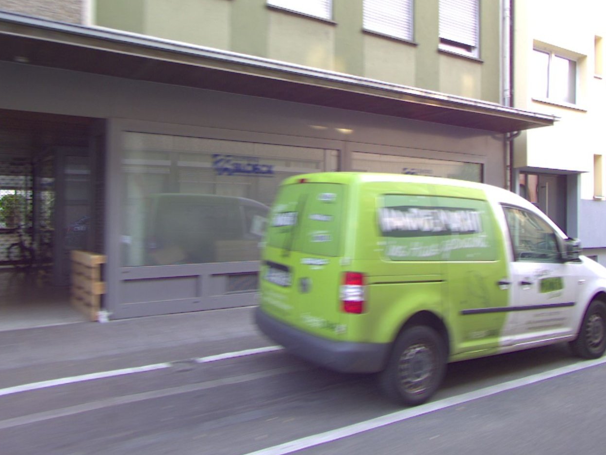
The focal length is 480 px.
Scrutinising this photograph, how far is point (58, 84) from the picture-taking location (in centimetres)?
556

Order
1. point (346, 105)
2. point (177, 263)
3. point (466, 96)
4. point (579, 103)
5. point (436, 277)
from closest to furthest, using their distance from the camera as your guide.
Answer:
point (436, 277), point (177, 263), point (346, 105), point (466, 96), point (579, 103)

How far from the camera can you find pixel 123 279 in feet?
20.2

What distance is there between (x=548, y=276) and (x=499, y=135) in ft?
20.4

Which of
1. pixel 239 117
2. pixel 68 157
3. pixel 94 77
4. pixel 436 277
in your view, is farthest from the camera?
pixel 68 157

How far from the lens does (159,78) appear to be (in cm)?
630

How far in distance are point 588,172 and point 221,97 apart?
10.2 m

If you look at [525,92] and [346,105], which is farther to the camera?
[525,92]

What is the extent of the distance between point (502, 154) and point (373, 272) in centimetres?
778

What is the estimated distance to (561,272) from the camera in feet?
16.4

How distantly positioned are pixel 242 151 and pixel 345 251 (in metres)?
3.81

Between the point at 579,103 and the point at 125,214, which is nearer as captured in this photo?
the point at 125,214

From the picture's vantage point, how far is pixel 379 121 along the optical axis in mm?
8419

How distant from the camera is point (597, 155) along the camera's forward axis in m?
12.4

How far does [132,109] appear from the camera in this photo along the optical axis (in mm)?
6106

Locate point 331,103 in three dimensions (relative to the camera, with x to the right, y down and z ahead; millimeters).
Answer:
(468, -1966, 7794)

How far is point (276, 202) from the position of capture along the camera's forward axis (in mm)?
4392

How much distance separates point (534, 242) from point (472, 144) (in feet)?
16.9

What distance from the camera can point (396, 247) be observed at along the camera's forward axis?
3.81 meters

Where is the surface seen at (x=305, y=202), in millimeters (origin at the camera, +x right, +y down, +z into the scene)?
(18, -202, 3998)

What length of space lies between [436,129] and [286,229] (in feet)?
19.7

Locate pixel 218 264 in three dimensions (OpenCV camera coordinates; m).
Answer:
(-1.22, 0.51, 6.84)

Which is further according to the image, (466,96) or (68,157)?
(466,96)
